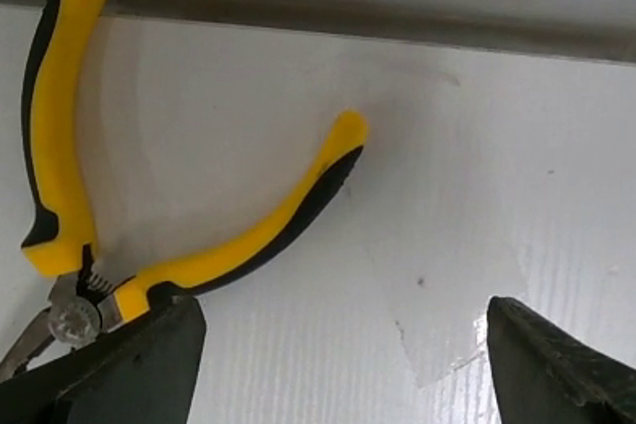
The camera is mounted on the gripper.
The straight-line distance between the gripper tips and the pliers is 9.1 cm.
